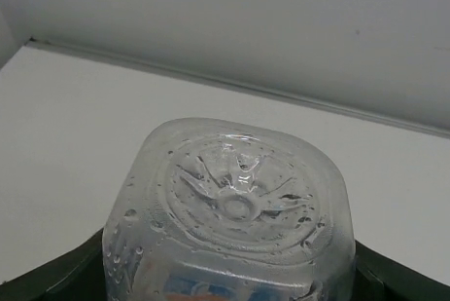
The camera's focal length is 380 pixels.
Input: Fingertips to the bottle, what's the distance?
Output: About 5.4 cm.
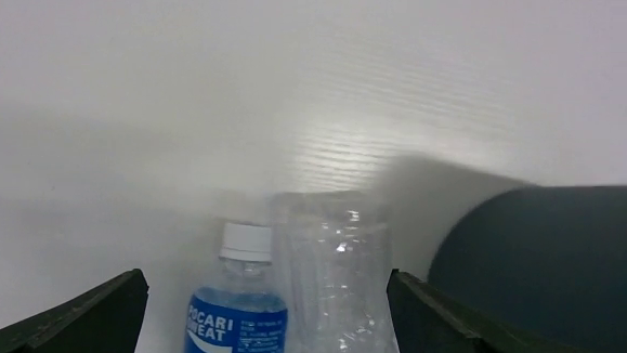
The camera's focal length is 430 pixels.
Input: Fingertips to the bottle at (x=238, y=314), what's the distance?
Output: About 9.3 cm.
